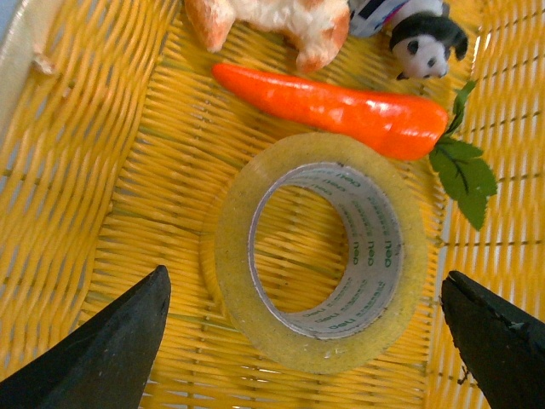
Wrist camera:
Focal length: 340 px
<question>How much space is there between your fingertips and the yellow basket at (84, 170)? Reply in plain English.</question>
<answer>The fingertips are 11.0 cm from the yellow basket at (84, 170).</answer>
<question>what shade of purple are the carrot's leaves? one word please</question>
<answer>green</answer>
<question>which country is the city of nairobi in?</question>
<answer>nairobi is in kenya.</answer>
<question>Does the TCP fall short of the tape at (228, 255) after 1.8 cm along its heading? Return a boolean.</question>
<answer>true</answer>
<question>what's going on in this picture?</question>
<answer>a gripper is positioned over a yellow woven basket holding a roll of clear tape, a toy carrot and a couple of small animal figures.</answer>
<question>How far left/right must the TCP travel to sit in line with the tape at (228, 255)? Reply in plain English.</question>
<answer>Close to 2.6 cm left.</answer>
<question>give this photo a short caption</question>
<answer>assorted items in a woven basket</answer>
